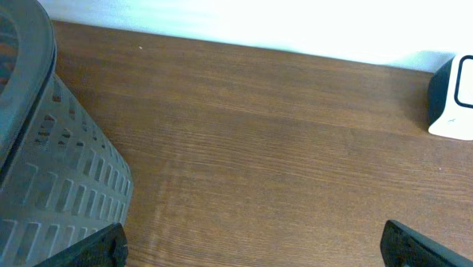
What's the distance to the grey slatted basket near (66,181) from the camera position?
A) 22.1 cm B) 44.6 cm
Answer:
A)
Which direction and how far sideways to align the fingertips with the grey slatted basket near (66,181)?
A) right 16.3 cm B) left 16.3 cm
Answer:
B)
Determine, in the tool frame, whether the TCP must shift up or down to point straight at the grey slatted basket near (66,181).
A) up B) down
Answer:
B)
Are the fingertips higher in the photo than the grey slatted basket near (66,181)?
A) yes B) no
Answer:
B)
